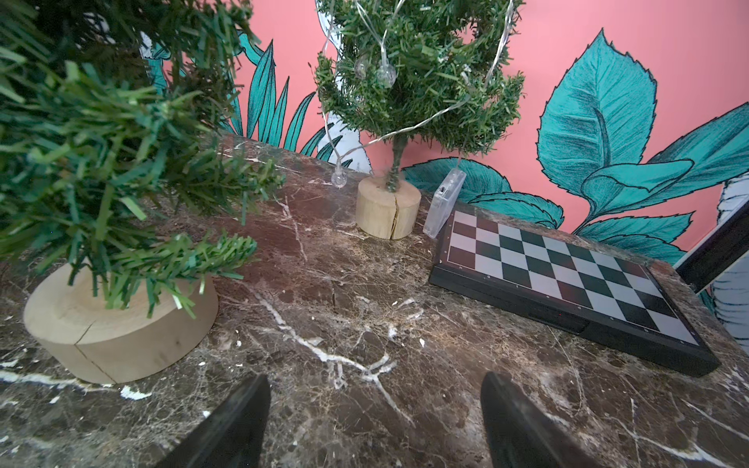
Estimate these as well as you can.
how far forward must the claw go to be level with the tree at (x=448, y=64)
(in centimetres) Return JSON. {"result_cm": 18.5}
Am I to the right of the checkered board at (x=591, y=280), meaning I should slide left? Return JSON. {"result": false}
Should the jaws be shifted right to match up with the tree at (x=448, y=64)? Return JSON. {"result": true}
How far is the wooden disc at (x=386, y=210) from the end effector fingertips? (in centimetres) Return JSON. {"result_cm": 27.5}
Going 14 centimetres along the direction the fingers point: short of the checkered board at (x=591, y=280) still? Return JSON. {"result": true}
